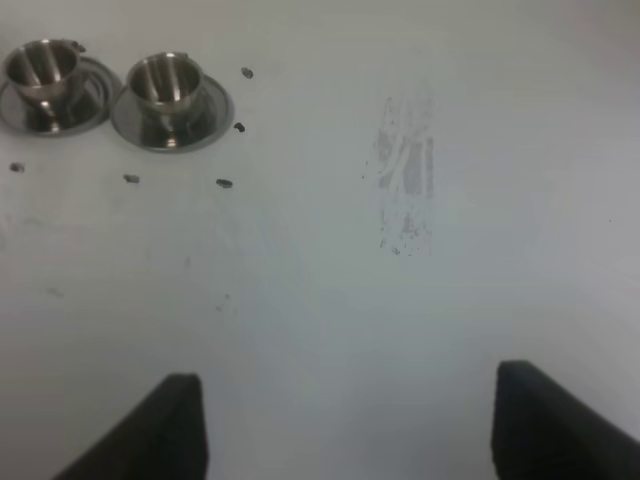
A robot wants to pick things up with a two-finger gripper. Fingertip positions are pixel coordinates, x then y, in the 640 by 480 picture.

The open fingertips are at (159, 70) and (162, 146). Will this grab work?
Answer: Yes

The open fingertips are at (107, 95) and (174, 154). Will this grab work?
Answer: No

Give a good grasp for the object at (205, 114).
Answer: [[118, 113], [223, 97]]

